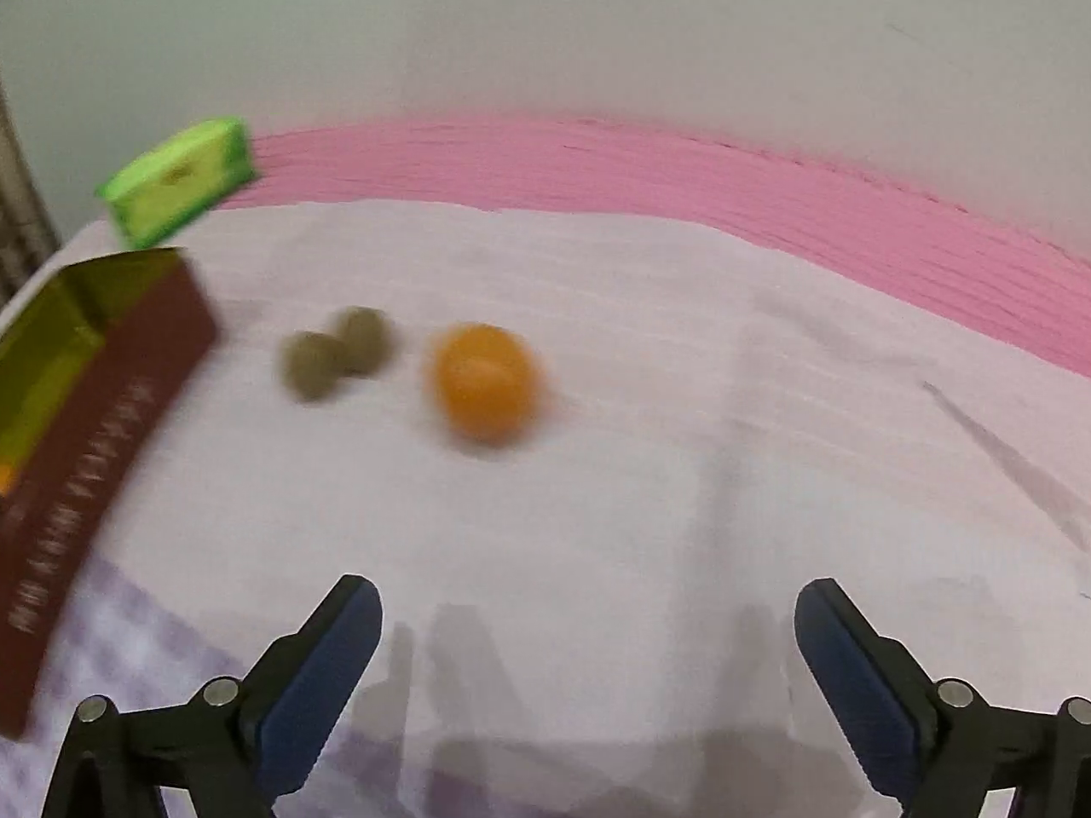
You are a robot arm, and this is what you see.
Q1. narrower than 2.7in, the orange fruit near [487, 383]? Return JSON.
A1. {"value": true}

